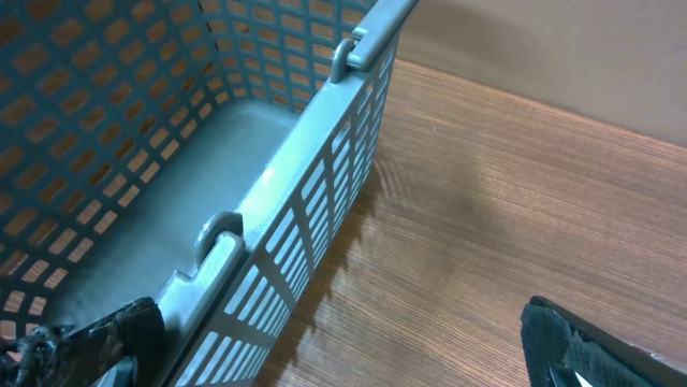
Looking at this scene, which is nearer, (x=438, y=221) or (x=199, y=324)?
(x=199, y=324)

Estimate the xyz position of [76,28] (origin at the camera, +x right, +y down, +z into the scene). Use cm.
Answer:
(-22.5, -13.8, 28.8)

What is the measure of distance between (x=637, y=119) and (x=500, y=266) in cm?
28.2

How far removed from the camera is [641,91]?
423 millimetres

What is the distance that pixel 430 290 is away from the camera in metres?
0.378

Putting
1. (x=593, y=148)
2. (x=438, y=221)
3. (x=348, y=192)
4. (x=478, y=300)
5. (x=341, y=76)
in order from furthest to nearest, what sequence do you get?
(x=593, y=148) > (x=438, y=221) > (x=478, y=300) > (x=348, y=192) > (x=341, y=76)

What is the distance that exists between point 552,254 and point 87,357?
0.431 metres

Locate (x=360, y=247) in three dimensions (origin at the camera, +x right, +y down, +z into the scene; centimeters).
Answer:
(1.7, 6.2, 40.7)

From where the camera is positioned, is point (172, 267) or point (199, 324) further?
point (172, 267)

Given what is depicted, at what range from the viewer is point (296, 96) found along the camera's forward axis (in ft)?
1.463

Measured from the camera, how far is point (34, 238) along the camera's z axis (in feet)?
1.041

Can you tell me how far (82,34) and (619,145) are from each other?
61.1 cm

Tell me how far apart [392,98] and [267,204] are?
0.416 m

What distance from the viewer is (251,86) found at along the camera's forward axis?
1.546 feet

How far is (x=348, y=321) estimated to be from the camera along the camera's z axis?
36.7 centimetres

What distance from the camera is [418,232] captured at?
412 mm

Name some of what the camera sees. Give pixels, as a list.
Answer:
- basket (290, 204)

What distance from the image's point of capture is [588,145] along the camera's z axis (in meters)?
0.457
